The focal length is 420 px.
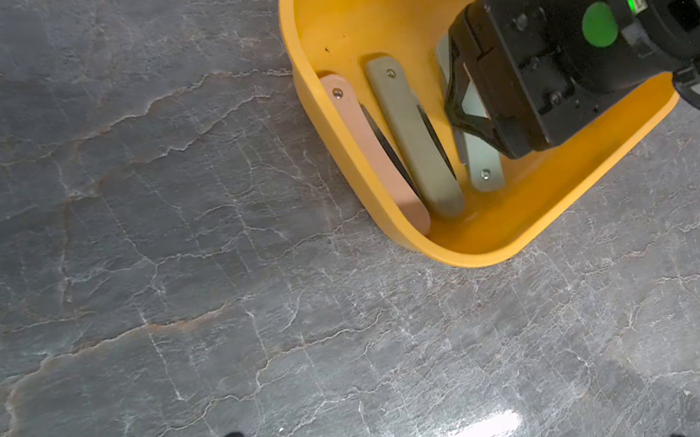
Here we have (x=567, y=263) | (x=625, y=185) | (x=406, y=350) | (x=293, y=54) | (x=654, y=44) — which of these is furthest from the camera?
(x=625, y=185)

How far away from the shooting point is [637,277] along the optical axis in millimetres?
291

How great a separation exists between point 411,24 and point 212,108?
12.8cm

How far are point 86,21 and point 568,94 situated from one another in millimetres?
225

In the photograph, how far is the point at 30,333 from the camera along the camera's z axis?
0.694 ft

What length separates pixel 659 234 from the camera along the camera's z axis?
30.2cm

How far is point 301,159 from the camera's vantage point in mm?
244

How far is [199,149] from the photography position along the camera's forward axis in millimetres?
234

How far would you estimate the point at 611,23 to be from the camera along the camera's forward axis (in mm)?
136

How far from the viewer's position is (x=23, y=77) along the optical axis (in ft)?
0.729

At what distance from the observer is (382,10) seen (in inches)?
10.34

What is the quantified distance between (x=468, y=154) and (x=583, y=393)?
0.589 ft

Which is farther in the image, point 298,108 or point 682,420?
point 682,420

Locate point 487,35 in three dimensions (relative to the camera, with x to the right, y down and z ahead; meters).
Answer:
(0.058, -0.072, 0.168)

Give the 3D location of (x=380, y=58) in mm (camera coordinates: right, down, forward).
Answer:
(20, -88, 250)

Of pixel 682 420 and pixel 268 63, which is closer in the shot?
pixel 268 63

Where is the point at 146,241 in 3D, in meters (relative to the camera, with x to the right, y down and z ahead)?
(-0.091, 0.010, 0.224)

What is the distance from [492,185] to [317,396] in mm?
156

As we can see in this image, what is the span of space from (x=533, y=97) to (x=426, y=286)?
12.7 cm

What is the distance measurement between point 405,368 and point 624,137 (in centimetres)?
18.1

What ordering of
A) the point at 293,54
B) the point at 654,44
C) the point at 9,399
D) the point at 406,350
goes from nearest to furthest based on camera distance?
1. the point at 654,44
2. the point at 293,54
3. the point at 9,399
4. the point at 406,350

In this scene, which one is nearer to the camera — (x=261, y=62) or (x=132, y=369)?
(x=132, y=369)

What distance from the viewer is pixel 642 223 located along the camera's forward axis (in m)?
0.298
